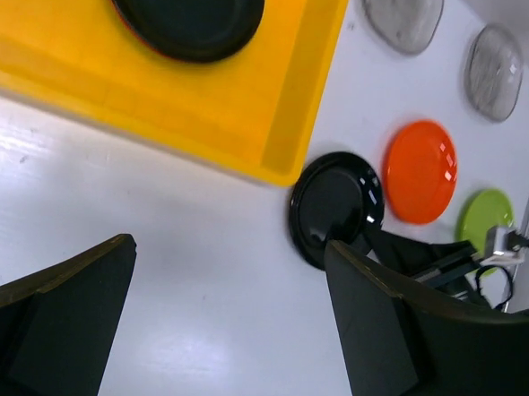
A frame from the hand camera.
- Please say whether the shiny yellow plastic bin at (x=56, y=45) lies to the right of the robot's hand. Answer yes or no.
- No.
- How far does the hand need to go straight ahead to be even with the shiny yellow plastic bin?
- 20.6 cm.
